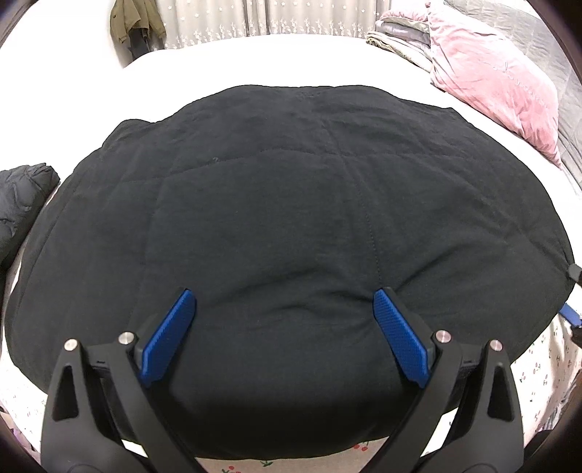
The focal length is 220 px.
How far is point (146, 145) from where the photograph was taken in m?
0.199

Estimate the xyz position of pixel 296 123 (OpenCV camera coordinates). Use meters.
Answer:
(0.014, -0.100, 0.192)

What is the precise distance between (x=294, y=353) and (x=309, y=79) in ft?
1.469

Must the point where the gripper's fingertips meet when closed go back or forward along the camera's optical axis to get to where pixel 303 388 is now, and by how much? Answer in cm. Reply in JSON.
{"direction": "back", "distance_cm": 4.7}

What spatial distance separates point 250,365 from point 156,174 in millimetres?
168

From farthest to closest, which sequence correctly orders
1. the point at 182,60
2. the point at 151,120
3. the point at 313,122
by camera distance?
the point at 182,60
the point at 151,120
the point at 313,122

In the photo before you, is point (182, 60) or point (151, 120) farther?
point (182, 60)

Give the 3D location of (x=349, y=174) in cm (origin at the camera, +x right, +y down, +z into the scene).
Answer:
(4.8, -4.1, 15.2)

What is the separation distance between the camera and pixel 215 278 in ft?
0.393

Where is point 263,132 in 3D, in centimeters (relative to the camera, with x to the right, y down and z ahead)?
(-1.7, -8.7, 18.4)

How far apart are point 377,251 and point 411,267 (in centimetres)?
2.3

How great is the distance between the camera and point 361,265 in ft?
0.387

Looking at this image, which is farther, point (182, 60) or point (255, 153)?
point (182, 60)

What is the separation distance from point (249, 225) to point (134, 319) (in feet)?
0.312

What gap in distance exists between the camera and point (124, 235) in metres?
0.141

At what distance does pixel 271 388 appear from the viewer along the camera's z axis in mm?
84

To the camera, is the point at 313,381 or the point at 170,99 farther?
the point at 170,99

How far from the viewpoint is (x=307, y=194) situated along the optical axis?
14.4 cm

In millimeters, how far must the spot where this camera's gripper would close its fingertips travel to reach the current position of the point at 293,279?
18

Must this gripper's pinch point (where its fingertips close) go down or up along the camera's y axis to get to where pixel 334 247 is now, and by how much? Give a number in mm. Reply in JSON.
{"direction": "up", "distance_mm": 26}

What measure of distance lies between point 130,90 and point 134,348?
77.0 centimetres

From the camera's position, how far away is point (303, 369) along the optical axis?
89 millimetres

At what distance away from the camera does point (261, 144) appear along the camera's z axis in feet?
0.572

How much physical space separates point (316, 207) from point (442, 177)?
0.360 ft

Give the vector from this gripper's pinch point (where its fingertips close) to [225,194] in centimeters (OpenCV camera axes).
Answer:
(-3.8, -6.0, 1.9)

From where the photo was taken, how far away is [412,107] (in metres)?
0.220

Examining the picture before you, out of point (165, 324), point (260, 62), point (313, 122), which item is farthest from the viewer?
point (260, 62)
